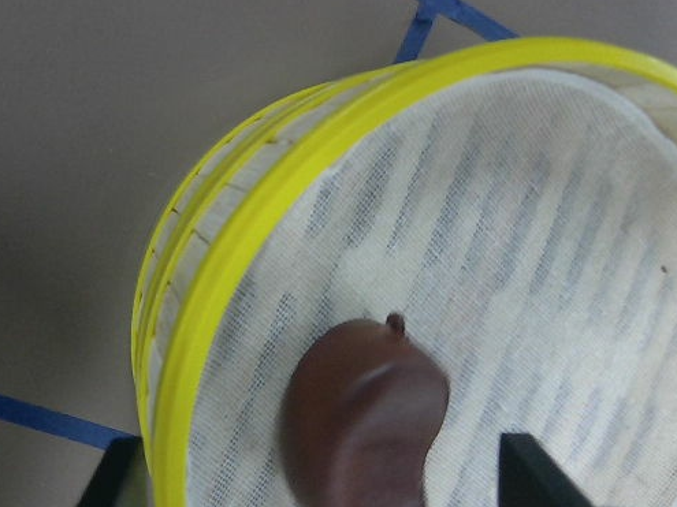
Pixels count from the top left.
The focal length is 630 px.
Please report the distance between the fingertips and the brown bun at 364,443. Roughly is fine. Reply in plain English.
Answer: The Euclidean distance from the gripper fingertips to the brown bun at 364,443 is 14 mm.
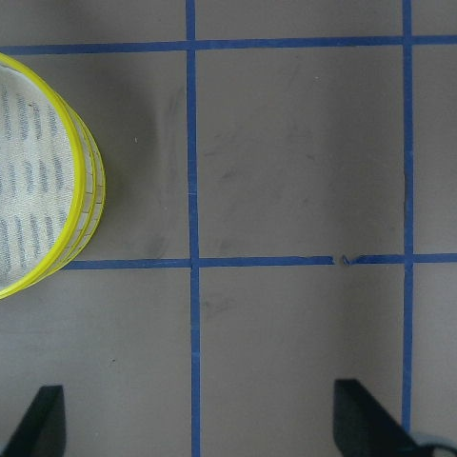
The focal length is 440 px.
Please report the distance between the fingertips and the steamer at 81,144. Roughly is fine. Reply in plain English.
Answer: The Euclidean distance from the gripper fingertips to the steamer at 81,144 is 260 mm.
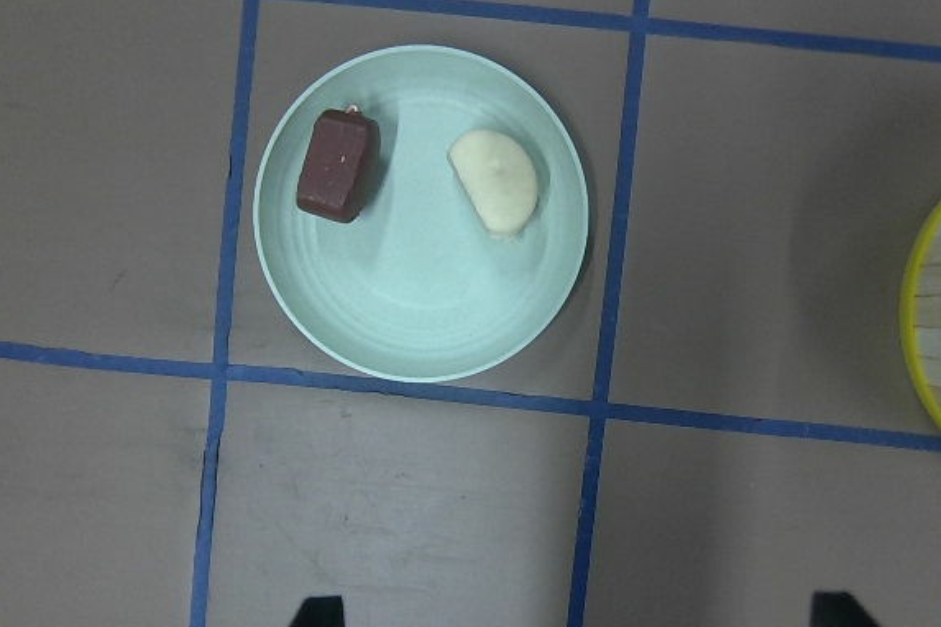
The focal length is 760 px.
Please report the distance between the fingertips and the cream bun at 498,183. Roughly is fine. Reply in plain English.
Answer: The Euclidean distance from the gripper fingertips to the cream bun at 498,183 is 312 mm.
